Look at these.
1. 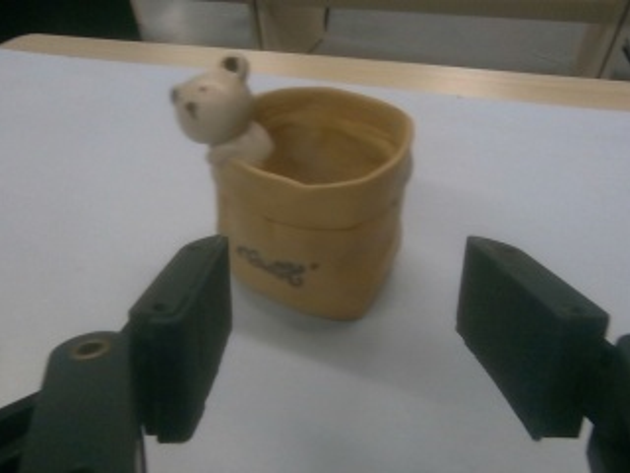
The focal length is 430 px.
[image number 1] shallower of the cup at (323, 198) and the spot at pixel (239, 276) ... the cup at (323, 198)
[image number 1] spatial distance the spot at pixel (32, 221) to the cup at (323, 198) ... 21.0 centimetres
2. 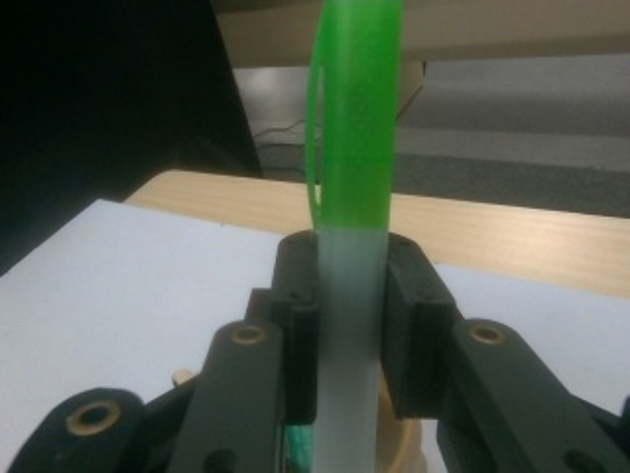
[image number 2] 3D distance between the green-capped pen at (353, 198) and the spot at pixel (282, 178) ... 170.6 centimetres
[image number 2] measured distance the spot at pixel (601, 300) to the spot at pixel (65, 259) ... 44.3 centimetres
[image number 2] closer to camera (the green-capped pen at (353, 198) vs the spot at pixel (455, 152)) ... the green-capped pen at (353, 198)
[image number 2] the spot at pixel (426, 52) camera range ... 154.4 centimetres
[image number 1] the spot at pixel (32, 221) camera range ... 25.7 centimetres
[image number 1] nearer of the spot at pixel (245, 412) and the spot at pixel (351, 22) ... the spot at pixel (245, 412)
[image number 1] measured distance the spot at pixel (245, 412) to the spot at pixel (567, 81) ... 38.3 centimetres
